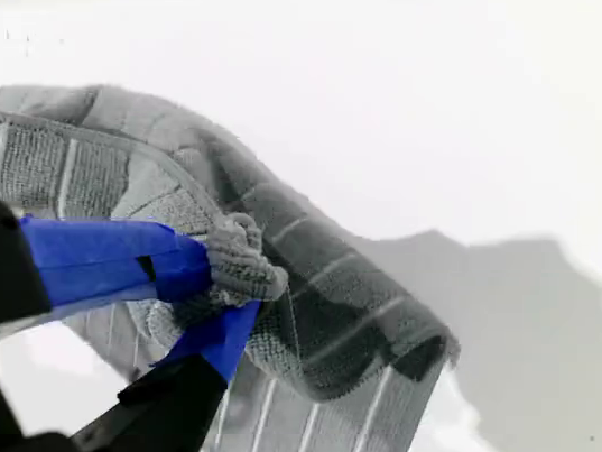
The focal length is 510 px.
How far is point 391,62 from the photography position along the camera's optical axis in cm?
18.5

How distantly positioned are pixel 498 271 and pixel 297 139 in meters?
0.095

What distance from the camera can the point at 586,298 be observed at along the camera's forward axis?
16.3cm

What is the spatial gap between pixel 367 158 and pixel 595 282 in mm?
88

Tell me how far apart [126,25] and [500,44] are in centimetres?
16.9

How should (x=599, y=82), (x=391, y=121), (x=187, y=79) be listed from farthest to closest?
(x=187, y=79), (x=391, y=121), (x=599, y=82)

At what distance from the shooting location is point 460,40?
17.0 cm

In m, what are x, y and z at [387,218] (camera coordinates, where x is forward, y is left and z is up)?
(0.199, -0.034, 0.003)

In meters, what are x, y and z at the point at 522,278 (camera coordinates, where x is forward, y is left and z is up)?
(0.174, -0.075, -0.018)

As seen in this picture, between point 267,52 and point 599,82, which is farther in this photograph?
point 267,52

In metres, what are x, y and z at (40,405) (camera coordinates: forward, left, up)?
(0.411, 0.213, -0.147)

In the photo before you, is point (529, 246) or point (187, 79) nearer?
point (529, 246)

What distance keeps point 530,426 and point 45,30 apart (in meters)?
0.296

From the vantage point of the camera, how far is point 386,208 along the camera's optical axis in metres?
0.198

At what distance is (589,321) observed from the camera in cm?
16.4

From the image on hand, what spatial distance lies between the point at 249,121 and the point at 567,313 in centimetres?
14.6

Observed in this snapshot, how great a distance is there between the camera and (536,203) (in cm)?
16.7

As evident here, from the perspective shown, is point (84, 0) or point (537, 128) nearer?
point (537, 128)

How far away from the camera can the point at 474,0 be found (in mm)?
162

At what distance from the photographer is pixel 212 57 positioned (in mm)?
223

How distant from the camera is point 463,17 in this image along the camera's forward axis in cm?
16.6

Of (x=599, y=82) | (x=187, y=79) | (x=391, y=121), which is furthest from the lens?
(x=187, y=79)

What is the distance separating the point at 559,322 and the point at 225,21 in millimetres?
170
